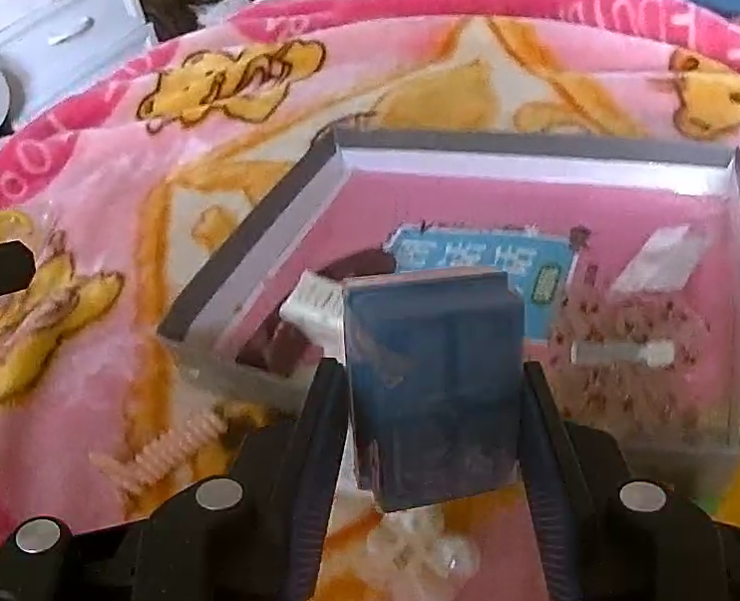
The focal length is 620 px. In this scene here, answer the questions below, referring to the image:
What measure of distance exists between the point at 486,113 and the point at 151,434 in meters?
0.37

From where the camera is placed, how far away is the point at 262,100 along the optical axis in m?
0.62

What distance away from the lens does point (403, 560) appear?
220mm

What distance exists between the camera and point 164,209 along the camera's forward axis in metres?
0.50

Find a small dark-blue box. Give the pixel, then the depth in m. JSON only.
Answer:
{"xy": [433, 386], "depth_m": 0.101}

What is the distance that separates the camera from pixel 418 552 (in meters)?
0.22

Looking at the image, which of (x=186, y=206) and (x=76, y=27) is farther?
(x=76, y=27)

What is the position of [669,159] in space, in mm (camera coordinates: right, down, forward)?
(196, -90, 360)

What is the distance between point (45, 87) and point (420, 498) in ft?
5.18

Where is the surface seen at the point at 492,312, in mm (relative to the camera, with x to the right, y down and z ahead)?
(20, 2, 99)

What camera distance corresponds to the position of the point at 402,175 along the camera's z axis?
0.46m

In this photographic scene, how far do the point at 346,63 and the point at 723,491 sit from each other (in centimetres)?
57.8

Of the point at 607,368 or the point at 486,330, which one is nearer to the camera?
the point at 486,330

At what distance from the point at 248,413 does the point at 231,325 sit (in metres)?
0.07

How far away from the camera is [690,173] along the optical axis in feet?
1.17

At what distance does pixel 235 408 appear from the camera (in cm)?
33.0

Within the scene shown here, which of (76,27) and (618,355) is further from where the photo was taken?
(76,27)

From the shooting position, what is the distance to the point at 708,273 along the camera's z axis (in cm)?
31.1
